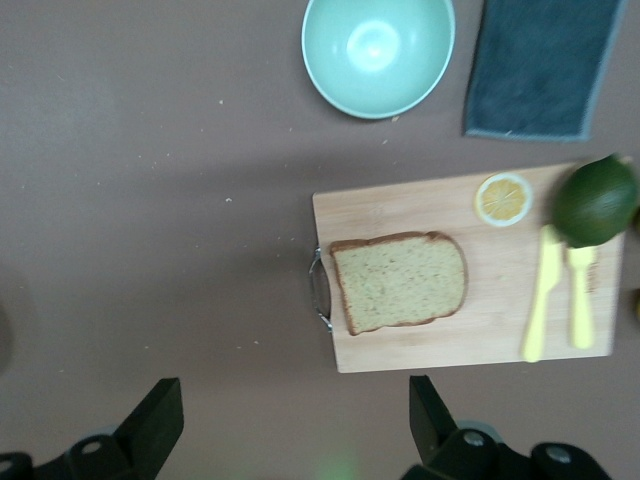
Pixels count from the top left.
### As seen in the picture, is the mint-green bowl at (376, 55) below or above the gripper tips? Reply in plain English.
In the picture, the mint-green bowl at (376, 55) is above the gripper tips.

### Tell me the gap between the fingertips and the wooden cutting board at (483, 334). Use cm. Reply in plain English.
Measured from the fingertips, the wooden cutting board at (483, 334) is 37.1 centimetres away.

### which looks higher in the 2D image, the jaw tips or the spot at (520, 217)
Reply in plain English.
The spot at (520, 217) is higher in the 2D image.

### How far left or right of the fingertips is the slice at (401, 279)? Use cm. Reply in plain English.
The arm's lateral step to align the jaws with the slice at (401, 279) is 10.3 centimetres right.

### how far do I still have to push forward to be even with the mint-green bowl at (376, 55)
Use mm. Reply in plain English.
Depth-wise, along the approach, the mint-green bowl at (376, 55) lies in front of the fingers by 244 millimetres.

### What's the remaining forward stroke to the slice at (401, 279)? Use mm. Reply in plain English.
The fingertips would draw level with the slice at (401, 279) after a forward move of 274 millimetres.

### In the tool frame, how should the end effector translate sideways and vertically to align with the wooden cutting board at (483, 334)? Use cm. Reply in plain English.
To center the wooden cutting board at (483, 334) on the tool axis, the gripper moves 20.9 centimetres right and 8.8 centimetres down.

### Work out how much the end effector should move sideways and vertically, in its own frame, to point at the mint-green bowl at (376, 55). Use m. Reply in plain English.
In the gripper's frame, pointing the fingers straight at the mint-green bowl at (376, 55) calls for a shift of 0.067 metres right and 0.217 metres up.

